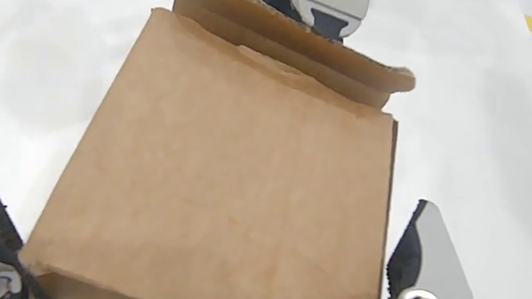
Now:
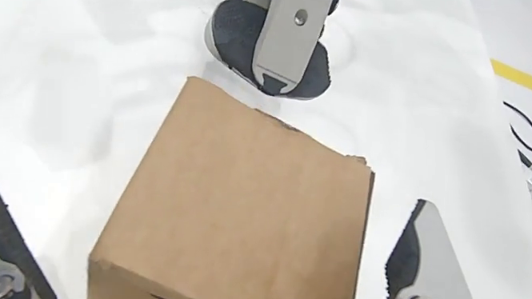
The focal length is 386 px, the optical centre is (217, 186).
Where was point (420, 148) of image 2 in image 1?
[446, 102]
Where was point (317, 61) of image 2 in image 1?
moved
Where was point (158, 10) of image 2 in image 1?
out of view
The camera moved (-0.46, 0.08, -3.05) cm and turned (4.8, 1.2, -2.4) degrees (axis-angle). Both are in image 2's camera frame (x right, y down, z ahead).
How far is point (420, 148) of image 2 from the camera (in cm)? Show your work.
Same point in image 1: (446, 102)
Lens distortion: too large to triangulate
Estimated depth ≈ 29.9 cm
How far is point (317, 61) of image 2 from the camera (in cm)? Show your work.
Same point in image 1: it moved, so can't triangulate
Estimated depth ≈ 17.5 cm
